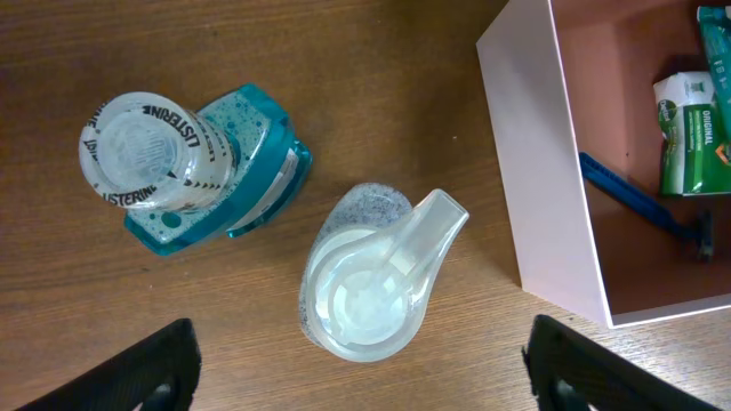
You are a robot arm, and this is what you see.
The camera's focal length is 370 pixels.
To center on the green pack marked ORIGINAL @ <697, 169>, the arm must translate right.
Along the tool axis, the green pack marked ORIGINAL @ <697, 169> sits beyond the tool tip by 168 mm.
